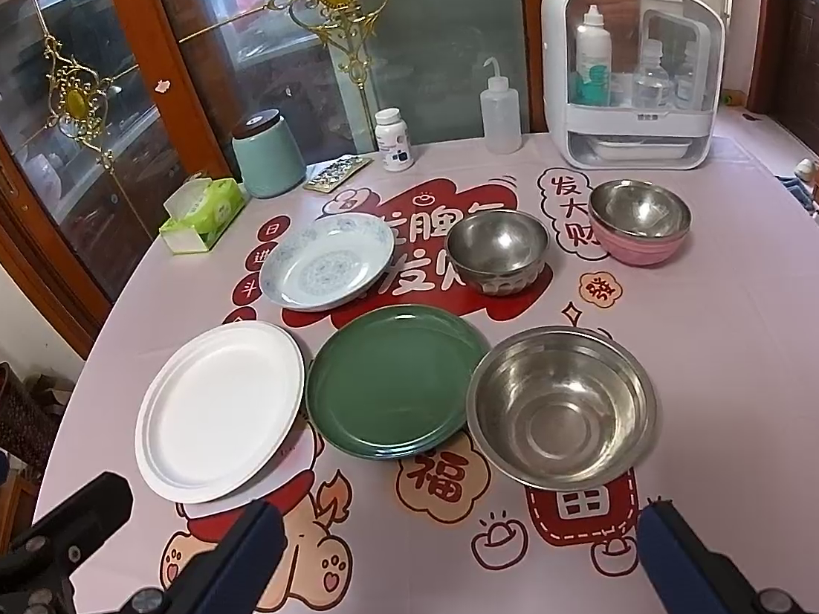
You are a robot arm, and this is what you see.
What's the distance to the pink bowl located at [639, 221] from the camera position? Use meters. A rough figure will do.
0.49
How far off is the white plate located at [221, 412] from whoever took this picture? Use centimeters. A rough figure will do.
45
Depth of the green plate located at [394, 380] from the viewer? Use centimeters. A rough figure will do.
44
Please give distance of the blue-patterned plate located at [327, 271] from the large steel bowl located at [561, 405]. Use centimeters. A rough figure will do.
34
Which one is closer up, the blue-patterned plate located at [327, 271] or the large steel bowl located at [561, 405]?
large steel bowl
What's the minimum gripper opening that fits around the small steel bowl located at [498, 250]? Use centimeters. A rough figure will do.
11
